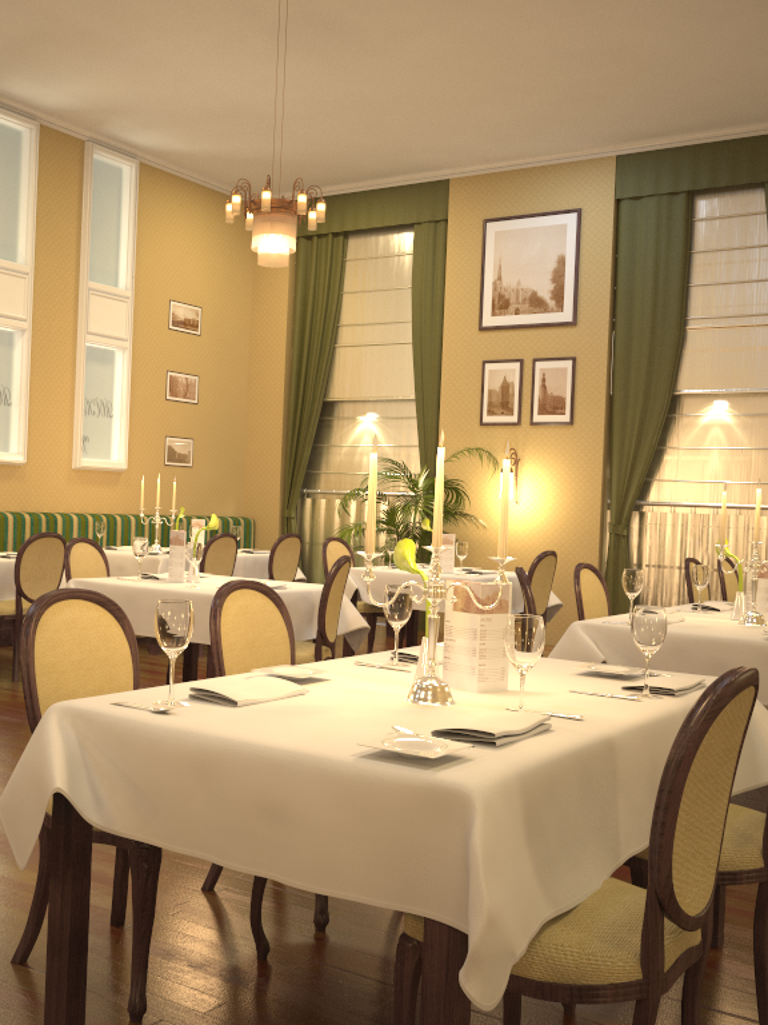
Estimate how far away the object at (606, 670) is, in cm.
335.8
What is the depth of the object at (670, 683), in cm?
316.2
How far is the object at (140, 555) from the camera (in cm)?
640.6
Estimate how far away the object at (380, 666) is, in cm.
332.3
